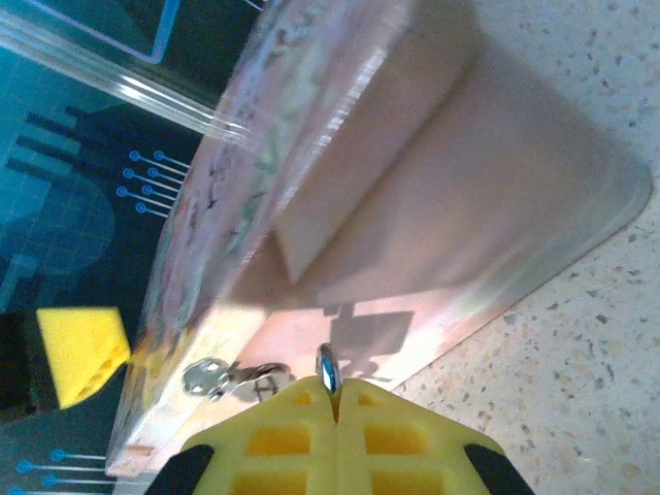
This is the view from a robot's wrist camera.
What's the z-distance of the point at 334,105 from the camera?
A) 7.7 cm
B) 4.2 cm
A
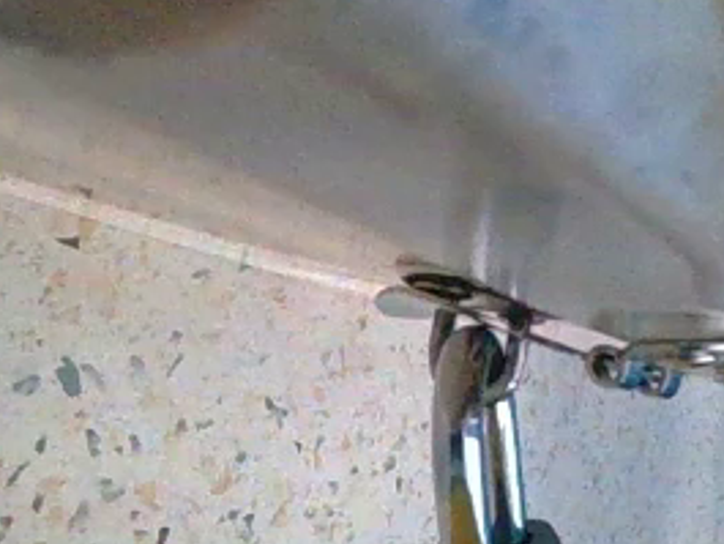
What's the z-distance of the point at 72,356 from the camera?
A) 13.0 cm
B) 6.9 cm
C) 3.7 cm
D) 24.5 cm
A
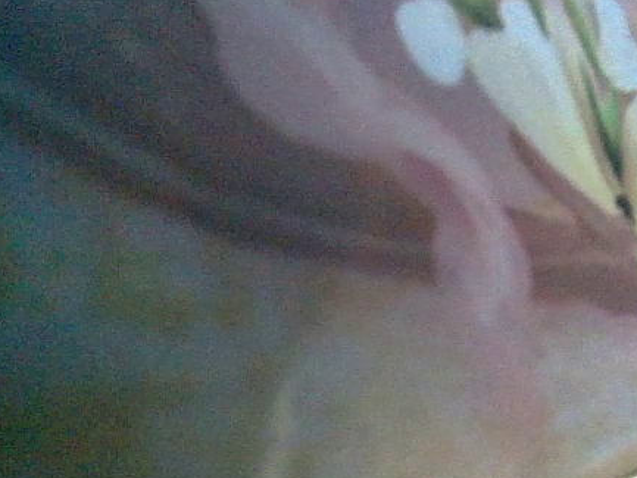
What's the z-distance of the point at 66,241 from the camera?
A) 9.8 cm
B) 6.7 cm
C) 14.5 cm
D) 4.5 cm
D
